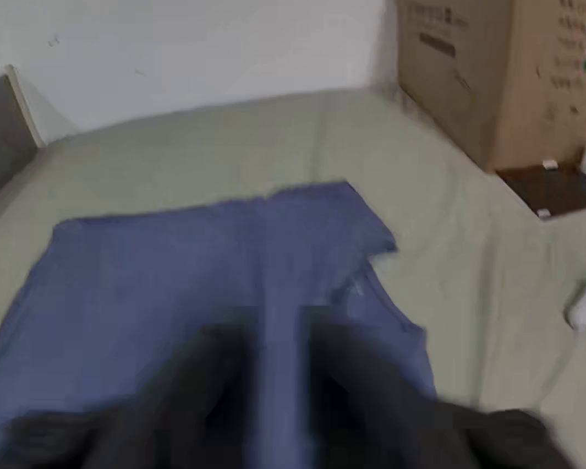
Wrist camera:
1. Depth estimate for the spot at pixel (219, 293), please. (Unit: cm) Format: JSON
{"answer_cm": 43.9}
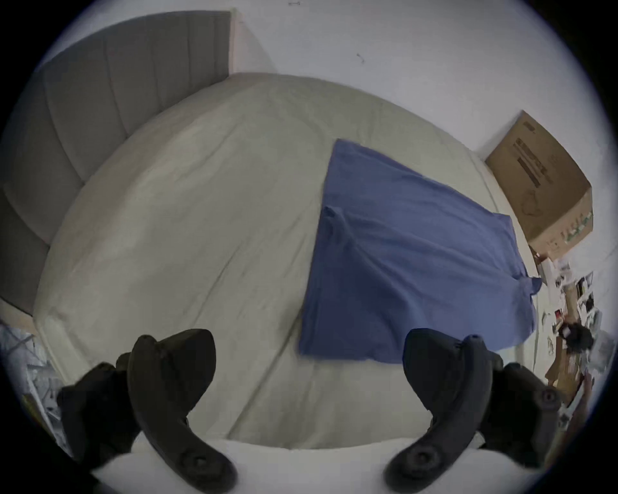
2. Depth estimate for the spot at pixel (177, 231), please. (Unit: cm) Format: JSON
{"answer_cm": 16.1}
